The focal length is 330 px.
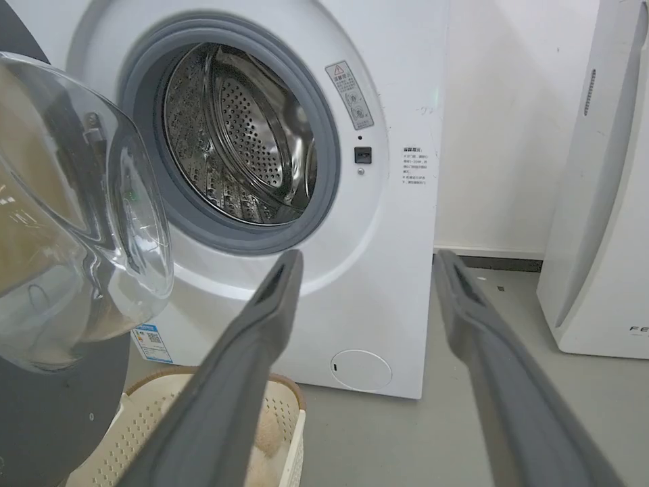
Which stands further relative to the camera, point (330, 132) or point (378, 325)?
point (378, 325)

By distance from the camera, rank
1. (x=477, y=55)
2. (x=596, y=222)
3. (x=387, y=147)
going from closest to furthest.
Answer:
1. (x=387, y=147)
2. (x=596, y=222)
3. (x=477, y=55)

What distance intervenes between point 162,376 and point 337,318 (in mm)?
303

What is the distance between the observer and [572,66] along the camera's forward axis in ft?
2.270

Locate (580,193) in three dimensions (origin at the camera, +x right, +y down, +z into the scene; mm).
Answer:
(497, -99, 591)

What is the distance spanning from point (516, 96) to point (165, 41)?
0.744m

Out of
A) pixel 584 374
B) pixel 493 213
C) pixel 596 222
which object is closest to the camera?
pixel 596 222

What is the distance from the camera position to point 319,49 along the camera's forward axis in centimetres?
38.7

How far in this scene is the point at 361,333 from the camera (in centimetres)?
56.2

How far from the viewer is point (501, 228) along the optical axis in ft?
2.992

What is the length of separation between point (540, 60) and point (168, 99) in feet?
2.587

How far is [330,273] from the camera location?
1.743ft

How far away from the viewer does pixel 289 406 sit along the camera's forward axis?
1.789 ft

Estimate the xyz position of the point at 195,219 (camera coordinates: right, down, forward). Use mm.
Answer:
(-216, -41, 586)

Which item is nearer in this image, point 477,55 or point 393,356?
point 393,356

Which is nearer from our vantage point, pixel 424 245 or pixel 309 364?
pixel 424 245

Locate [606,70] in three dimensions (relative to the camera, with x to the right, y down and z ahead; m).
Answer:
(0.470, -0.292, 0.493)

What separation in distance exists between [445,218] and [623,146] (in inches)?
19.38

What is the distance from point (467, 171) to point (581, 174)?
30.9cm

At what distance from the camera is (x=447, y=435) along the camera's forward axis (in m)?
0.574

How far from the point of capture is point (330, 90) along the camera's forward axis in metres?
0.407

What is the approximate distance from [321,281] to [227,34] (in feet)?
1.171

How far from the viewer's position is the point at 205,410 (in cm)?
6.4
